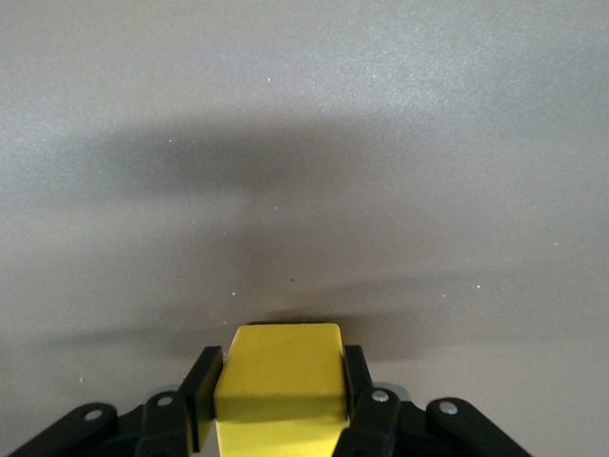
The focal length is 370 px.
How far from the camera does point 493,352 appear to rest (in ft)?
0.59

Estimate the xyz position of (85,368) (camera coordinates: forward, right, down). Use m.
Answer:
(0.194, -0.118, 0.074)

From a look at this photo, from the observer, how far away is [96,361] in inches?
7.57

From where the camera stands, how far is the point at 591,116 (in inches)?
5.73

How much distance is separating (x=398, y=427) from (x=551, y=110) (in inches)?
5.24

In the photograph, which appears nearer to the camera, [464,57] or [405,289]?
[464,57]

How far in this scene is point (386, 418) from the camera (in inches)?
4.06

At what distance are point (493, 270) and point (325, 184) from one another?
86 millimetres

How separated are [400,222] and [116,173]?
127 mm

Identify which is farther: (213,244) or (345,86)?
(213,244)

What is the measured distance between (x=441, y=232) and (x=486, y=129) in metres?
0.05

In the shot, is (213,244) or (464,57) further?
(213,244)

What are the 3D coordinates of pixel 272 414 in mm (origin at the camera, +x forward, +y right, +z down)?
(126, -12, 63)

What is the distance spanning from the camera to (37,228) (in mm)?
172

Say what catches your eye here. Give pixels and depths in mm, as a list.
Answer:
- block (279, 381): 131 mm

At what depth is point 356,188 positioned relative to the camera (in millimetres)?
159

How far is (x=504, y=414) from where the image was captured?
18.9 cm

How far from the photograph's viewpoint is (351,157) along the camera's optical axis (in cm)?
15.5
